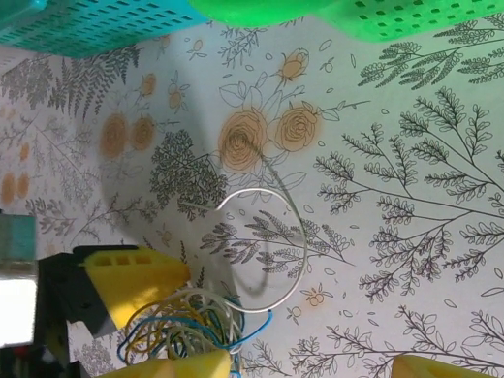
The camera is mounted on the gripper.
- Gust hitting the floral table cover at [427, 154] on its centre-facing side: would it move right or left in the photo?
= right
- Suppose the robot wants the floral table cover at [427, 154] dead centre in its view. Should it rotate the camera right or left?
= right
